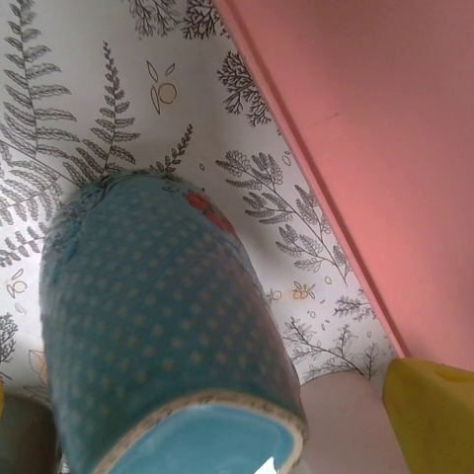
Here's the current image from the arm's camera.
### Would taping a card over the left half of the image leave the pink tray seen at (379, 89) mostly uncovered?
Yes.

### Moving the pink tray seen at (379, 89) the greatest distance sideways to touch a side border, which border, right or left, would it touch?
Left.

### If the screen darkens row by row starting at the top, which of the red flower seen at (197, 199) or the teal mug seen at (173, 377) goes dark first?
The red flower.

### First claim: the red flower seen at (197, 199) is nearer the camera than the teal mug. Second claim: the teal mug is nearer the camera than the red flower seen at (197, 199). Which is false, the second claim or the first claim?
The first claim.

